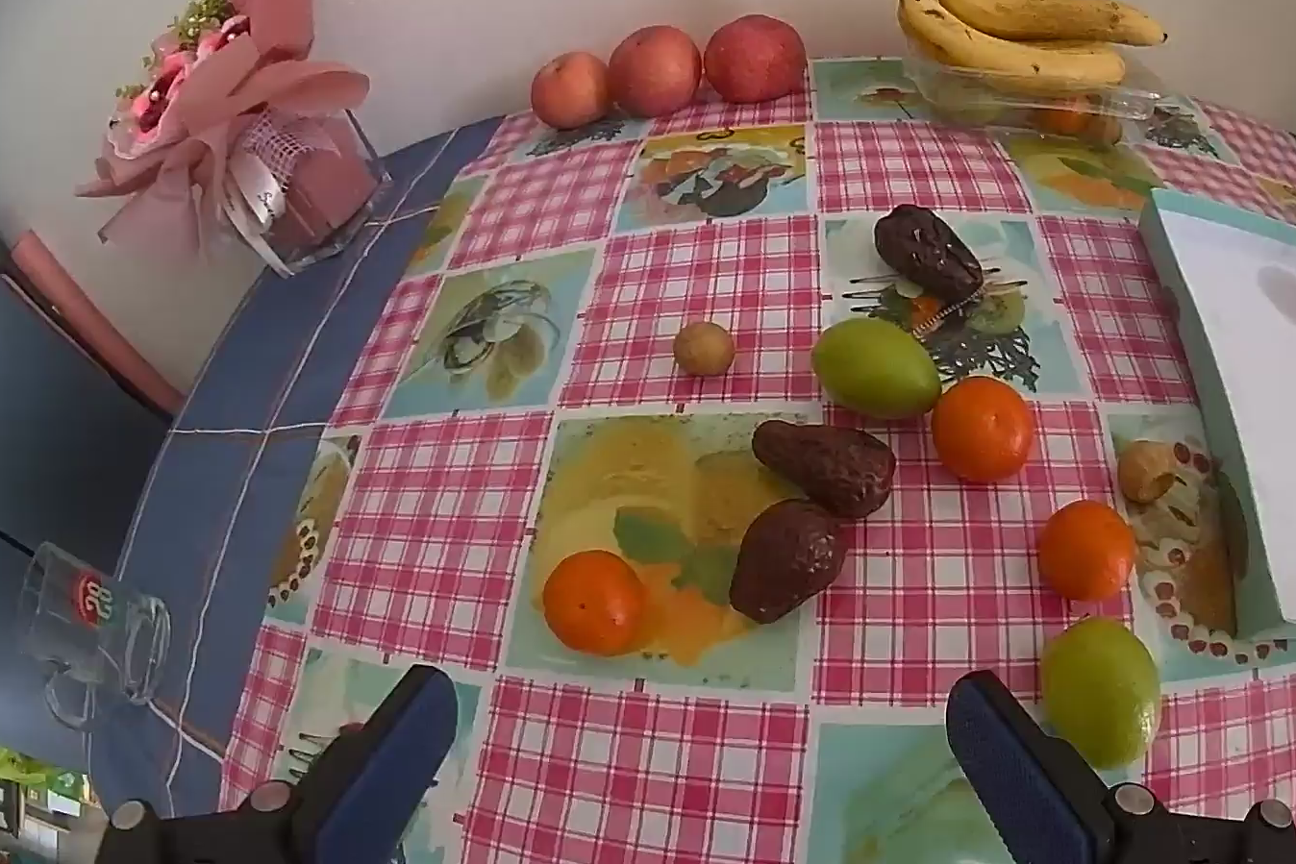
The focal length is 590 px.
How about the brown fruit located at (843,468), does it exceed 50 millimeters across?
No.
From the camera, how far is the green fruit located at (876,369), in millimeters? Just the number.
206
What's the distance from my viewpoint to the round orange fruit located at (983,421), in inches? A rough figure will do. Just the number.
7
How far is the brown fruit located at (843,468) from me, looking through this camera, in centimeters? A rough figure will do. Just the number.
19
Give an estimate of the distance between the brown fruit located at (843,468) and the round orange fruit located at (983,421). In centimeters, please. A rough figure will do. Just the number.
5
